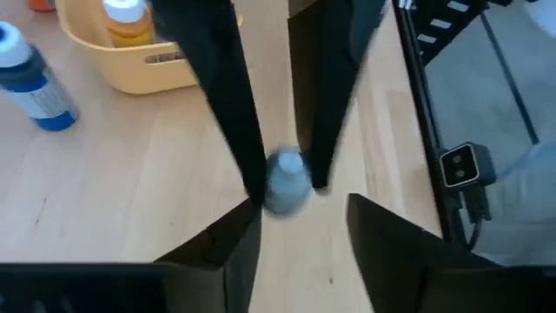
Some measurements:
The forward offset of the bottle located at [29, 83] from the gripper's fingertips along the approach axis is 109 mm.
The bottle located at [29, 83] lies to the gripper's left.
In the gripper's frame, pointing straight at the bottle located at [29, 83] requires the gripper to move up.
